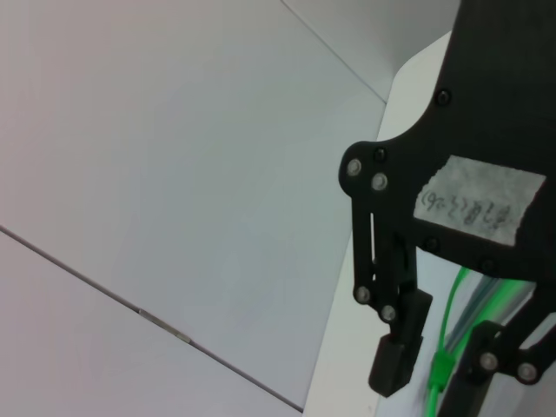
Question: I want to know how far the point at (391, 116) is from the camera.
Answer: About 66.8 cm.

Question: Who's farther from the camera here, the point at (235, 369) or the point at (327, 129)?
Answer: The point at (327, 129).

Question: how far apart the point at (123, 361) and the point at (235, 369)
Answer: About 9.4 cm.

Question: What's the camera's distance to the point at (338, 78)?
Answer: About 64.8 cm.

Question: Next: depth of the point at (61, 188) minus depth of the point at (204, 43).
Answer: About -13.9 cm.

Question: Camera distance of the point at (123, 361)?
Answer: About 36.5 cm.

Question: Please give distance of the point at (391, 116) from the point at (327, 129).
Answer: About 11.5 cm.

